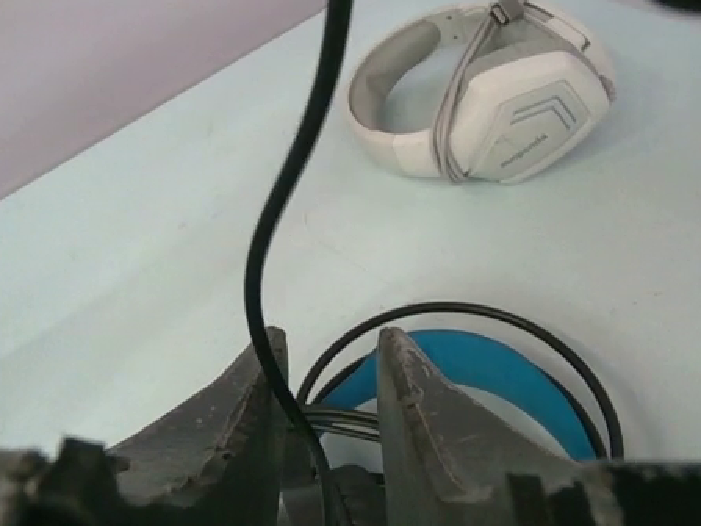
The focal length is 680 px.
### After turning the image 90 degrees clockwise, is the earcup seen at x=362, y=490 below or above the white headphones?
above

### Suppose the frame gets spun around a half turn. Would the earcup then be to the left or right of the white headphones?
right

